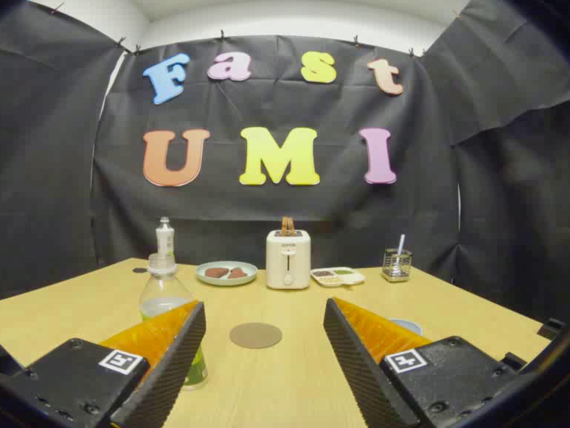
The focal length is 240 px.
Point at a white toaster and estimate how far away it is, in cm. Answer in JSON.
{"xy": [289, 258], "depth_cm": 61.1}
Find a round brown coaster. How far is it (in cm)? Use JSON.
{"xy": [256, 336], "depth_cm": 36.0}
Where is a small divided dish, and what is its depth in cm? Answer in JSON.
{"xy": [338, 277], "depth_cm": 66.5}
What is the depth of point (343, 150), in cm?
96.5
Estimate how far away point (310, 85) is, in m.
0.971
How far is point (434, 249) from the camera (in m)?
0.909
